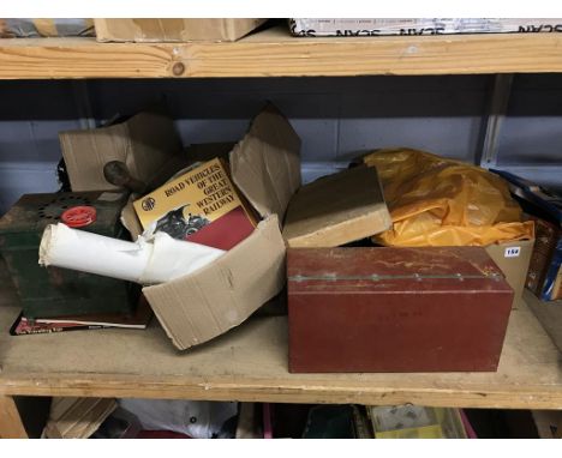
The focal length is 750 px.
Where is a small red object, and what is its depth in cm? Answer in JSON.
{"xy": [79, 216], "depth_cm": 148.3}
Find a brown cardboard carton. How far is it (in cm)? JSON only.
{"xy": [246, 259], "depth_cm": 142.7}
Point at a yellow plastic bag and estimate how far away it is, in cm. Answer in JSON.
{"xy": [444, 202], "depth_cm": 156.8}
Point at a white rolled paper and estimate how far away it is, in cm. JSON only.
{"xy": [123, 254], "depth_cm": 135.6}
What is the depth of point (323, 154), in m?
1.977
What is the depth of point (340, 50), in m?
1.233
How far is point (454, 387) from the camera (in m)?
1.419
